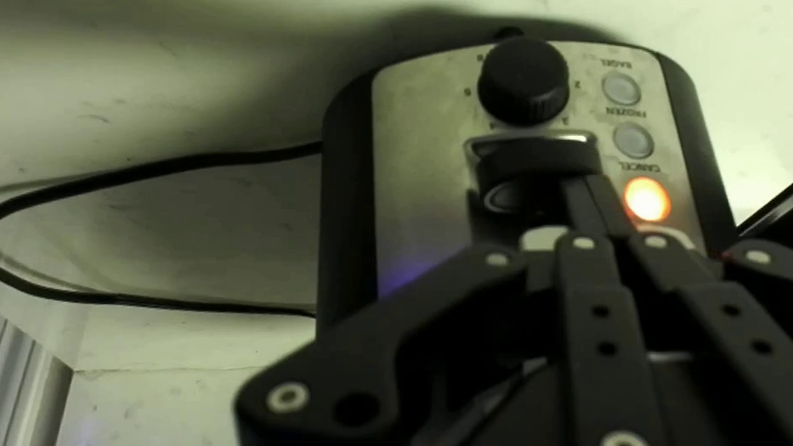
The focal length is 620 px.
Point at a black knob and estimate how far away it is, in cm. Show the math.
Position in the image: (526, 73)
Edge pixels: (478, 81), (568, 81)
Size in pixels = 568 - 478 = 90 px
Real size: about 2.8 cm
Distance = focal length * real size / size in pixels = 620 * 2.8 / 90 = 19.3 cm
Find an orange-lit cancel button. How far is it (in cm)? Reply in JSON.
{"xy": [647, 200], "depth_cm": 18.8}
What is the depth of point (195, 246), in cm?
37.4
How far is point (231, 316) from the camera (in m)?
0.482
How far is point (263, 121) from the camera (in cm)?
27.1
